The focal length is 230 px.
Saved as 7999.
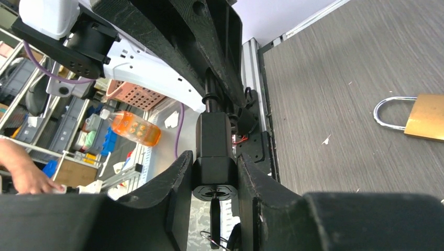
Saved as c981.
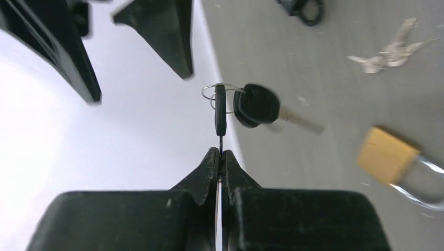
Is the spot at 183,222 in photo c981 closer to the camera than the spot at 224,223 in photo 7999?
Yes.

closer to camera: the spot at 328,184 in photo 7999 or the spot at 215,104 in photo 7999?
The spot at 215,104 in photo 7999.

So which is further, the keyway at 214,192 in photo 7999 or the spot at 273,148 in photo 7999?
The spot at 273,148 in photo 7999.

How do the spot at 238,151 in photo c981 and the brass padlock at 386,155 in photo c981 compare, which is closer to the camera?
The brass padlock at 386,155 in photo c981.

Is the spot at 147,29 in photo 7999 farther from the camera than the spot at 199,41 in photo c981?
No.

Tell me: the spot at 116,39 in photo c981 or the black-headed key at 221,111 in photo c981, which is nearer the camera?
The black-headed key at 221,111 in photo c981.

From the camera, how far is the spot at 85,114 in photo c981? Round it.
0.58 m.

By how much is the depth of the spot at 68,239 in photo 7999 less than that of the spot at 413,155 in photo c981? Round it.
0.21 m.

